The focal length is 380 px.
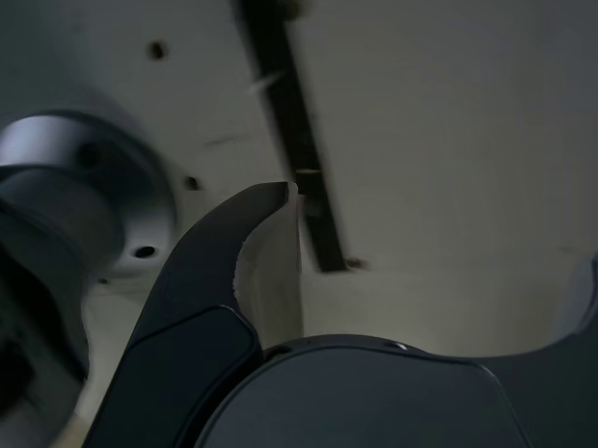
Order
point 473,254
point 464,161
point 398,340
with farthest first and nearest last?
point 398,340, point 473,254, point 464,161

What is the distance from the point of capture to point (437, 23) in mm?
150

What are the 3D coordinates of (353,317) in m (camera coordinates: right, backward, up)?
(0.036, -0.252, -0.062)

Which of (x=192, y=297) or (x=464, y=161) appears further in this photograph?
(x=464, y=161)

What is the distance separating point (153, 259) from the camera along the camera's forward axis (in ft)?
0.741

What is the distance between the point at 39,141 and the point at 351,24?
6.39 inches

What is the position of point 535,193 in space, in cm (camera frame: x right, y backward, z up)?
(11.7, -18.5, 1.5)

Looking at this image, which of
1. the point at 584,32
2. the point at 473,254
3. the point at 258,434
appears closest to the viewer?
the point at 258,434

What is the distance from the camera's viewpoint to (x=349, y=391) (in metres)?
0.055

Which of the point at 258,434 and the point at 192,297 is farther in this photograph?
the point at 192,297

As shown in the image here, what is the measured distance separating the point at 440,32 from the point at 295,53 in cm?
6.0

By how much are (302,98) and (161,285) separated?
0.122m

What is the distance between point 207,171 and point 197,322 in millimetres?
143

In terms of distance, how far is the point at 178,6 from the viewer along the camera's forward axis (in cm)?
15.7

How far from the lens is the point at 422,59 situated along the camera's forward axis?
15.8cm

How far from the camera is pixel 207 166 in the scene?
0.656 feet

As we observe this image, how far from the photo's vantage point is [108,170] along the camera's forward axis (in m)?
0.193

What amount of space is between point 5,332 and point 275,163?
0.134m

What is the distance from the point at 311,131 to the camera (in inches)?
7.17

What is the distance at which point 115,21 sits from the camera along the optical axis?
16.4 cm

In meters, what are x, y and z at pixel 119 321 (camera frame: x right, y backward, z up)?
(-0.139, -0.288, -0.075)

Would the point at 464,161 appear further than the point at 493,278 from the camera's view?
No

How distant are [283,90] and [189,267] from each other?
0.383 feet
